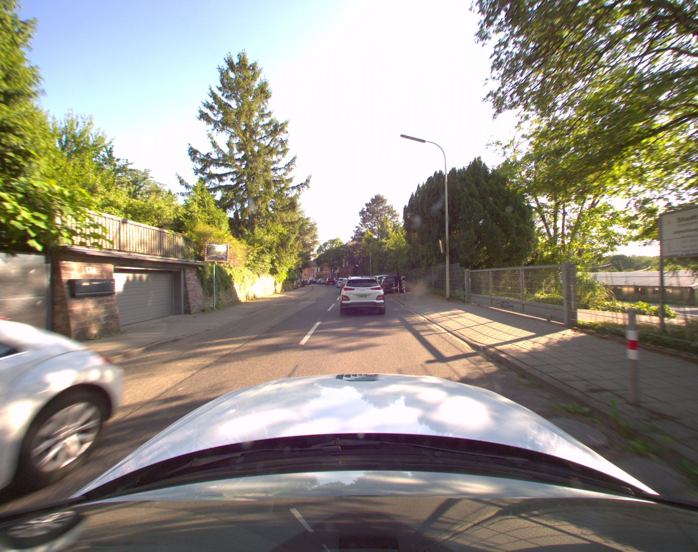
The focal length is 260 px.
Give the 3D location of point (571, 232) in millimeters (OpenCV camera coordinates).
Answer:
(16131, -3084, 19357)

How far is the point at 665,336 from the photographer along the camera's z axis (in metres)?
4.40

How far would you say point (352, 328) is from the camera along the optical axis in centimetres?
780

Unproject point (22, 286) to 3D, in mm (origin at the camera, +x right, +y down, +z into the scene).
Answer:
(-7426, 277, 5846)

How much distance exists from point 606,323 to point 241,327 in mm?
10143

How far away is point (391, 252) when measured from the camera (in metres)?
31.2

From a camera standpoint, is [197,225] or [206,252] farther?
[197,225]

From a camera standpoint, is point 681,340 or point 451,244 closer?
point 681,340

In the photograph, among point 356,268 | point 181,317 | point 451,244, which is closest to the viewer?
point 181,317

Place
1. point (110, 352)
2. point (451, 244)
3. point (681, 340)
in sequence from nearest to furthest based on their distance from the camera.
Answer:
point (110, 352) → point (681, 340) → point (451, 244)

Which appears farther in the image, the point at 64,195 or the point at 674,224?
the point at 64,195

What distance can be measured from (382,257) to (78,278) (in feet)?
114

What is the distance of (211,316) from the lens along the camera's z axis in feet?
37.5

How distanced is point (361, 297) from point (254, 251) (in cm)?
1334

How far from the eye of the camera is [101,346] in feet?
8.48

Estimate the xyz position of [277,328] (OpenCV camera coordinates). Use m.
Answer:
(-2.41, 1.67, 8.19)

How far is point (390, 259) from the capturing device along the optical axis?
31.3m

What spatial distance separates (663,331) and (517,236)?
10563 millimetres

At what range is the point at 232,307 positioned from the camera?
14.5m

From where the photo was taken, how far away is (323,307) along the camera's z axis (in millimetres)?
13678

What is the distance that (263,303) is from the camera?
53.5 ft

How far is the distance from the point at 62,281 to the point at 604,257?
24381 mm

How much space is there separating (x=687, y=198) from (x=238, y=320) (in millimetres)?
12563
